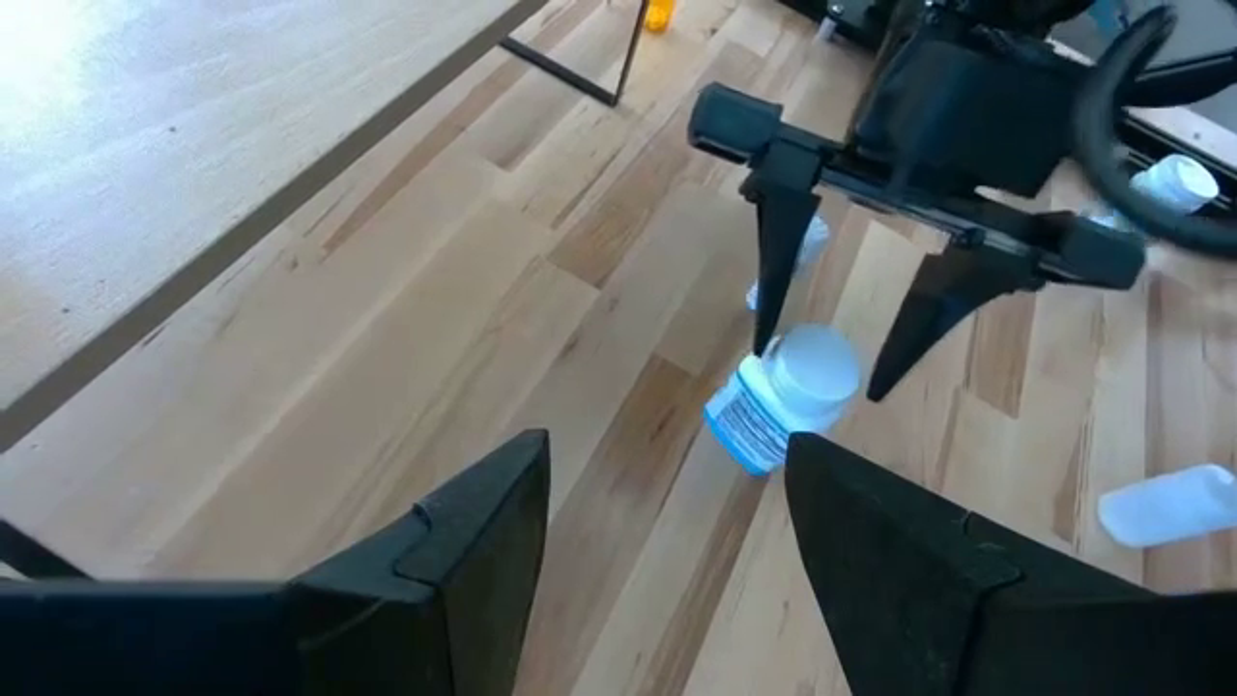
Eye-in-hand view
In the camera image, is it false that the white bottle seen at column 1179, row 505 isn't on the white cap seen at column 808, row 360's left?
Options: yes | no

no

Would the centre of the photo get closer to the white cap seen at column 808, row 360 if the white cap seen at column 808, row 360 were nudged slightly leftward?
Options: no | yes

yes

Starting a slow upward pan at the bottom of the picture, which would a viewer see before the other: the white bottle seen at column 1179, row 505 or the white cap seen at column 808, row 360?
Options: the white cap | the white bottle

the white bottle

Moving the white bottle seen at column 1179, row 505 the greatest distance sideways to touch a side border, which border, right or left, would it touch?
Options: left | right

left

